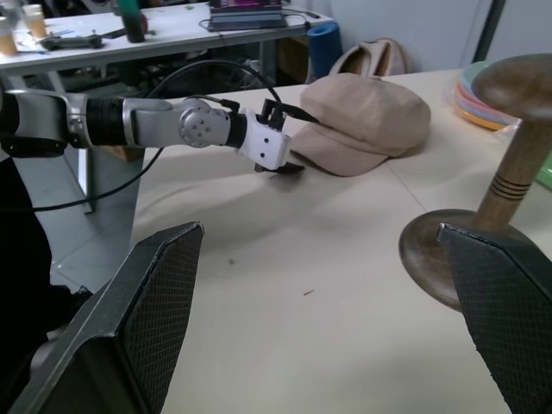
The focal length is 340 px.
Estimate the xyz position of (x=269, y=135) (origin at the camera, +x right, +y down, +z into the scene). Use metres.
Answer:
(-0.002, -0.080, 0.385)

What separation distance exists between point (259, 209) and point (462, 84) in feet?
1.549

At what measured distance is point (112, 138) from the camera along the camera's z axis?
0.376 metres

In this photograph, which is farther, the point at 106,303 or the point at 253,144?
the point at 253,144

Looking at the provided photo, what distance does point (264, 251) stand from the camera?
0.390 meters

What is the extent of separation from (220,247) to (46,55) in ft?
4.257

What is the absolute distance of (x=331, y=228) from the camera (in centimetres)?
41.3

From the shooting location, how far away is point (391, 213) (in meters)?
0.428

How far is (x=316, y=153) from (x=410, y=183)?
0.141 metres

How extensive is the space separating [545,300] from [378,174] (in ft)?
1.457

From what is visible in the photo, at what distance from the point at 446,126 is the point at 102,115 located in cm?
53.6

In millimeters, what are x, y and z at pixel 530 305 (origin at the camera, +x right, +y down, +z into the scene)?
(51, 20, 66)

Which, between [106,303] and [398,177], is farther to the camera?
[398,177]

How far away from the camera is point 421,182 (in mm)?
473

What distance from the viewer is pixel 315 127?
54.1 centimetres

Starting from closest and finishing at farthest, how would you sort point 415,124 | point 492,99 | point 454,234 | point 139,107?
point 454,234 → point 492,99 → point 139,107 → point 415,124

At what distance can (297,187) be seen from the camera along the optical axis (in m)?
0.475

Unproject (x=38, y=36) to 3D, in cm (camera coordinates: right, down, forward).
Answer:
(-91.6, -66.9, 132.1)

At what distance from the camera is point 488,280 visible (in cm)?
7.9

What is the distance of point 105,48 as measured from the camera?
131.1 cm

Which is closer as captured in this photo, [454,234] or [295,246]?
[454,234]

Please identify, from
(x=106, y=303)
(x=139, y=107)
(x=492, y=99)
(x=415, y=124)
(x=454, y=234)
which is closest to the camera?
(x=106, y=303)

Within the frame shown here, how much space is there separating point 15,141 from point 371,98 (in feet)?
1.437
